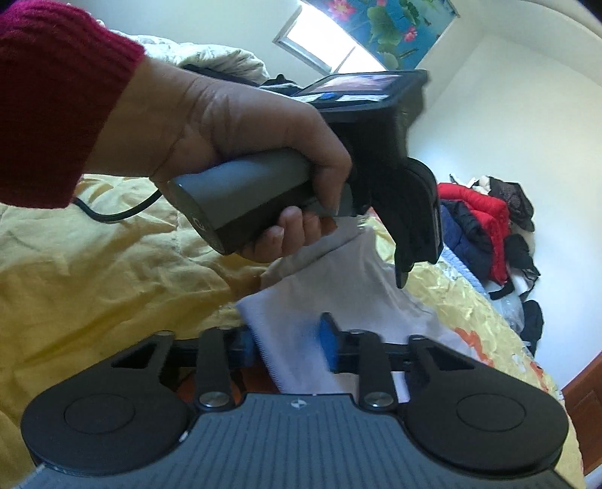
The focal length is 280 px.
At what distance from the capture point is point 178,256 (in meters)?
0.17

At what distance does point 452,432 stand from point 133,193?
223mm

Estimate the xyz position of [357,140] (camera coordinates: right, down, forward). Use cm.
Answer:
(3.3, -6.2, 14.5)

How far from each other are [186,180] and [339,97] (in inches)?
3.90

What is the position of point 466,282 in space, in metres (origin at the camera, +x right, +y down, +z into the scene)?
(0.430, 0.080, 0.613)

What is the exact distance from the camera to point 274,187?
115 mm

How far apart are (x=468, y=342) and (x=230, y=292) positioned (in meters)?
0.34

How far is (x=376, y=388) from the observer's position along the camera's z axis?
0.06 metres

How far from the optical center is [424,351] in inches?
3.02

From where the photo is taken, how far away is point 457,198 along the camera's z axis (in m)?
1.48

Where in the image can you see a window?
(320, 49)

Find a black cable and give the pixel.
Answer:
[110,218]

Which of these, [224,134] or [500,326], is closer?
[224,134]

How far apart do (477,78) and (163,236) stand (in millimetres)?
3115

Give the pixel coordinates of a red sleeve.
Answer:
(66,103)

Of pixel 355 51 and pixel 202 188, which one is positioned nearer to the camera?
pixel 202 188

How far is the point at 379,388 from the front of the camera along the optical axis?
0.06 metres

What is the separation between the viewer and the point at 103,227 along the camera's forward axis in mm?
143

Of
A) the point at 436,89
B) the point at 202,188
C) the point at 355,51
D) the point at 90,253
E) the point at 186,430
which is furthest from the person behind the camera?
the point at 436,89

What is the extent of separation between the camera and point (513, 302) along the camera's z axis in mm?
1276
